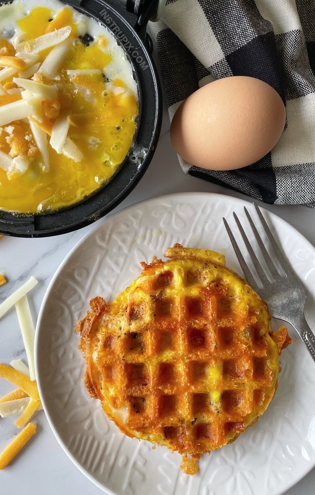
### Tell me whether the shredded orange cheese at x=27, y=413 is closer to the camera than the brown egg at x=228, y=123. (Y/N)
N

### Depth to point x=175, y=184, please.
12.9 inches

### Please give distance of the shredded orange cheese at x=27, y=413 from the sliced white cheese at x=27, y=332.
1.7 inches

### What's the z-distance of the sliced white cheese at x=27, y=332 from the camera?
12.9 inches

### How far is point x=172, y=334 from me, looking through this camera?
11.4 inches

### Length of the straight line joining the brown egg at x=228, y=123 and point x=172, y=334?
4.0 inches

